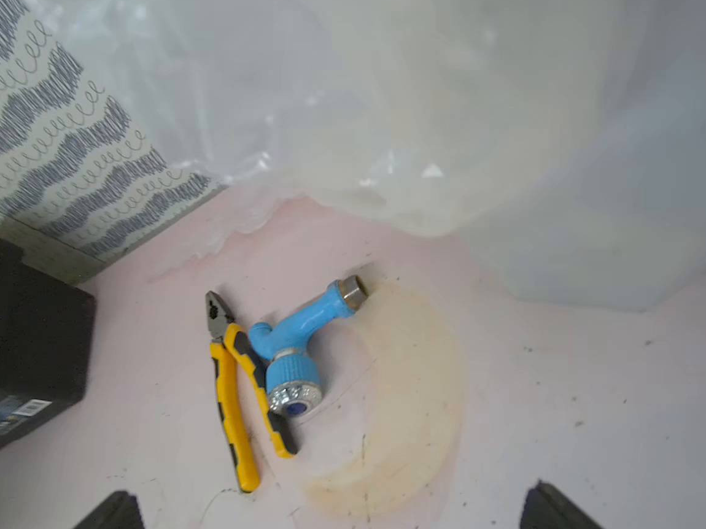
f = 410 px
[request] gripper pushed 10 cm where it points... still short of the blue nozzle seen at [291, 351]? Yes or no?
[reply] Yes.
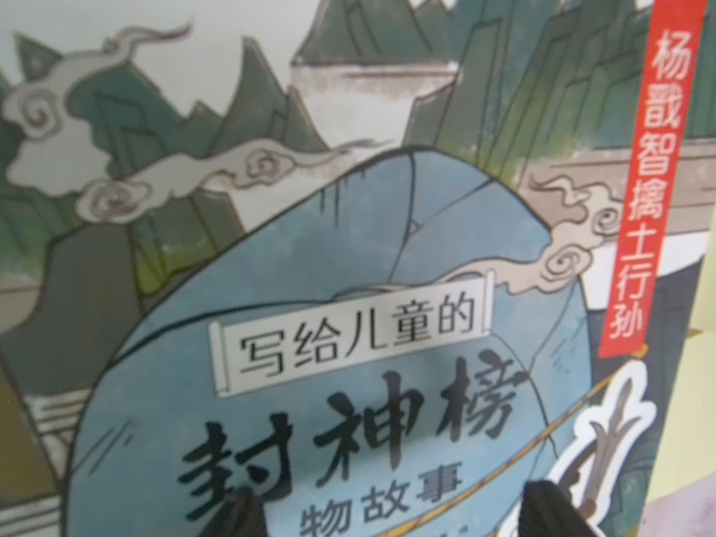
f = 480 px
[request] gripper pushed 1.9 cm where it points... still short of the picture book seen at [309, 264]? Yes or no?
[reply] No.
